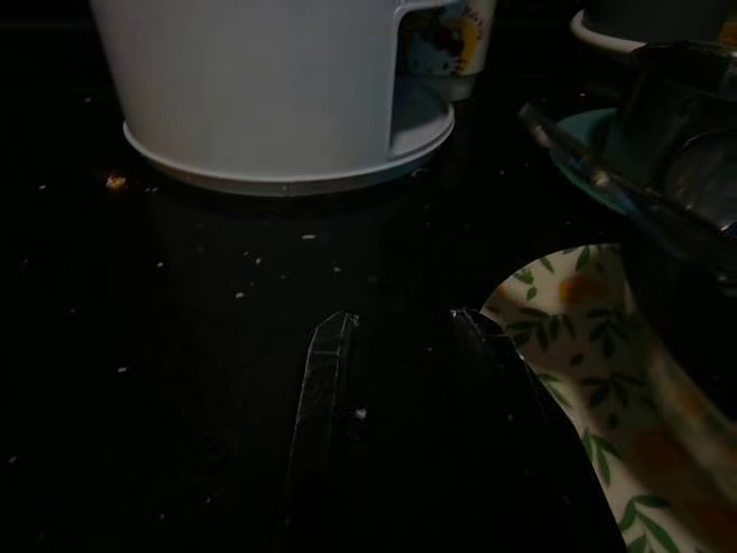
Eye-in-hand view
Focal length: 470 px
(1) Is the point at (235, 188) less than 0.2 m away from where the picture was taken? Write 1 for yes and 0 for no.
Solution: 0
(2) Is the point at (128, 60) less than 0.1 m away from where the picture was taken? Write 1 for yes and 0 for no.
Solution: 0
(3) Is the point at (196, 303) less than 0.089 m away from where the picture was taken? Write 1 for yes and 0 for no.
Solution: 0
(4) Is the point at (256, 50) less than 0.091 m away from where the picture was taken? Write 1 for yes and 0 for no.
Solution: 0
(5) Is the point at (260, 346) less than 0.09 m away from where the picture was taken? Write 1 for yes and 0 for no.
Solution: 0
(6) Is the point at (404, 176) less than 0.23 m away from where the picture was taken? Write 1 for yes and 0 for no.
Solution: 0
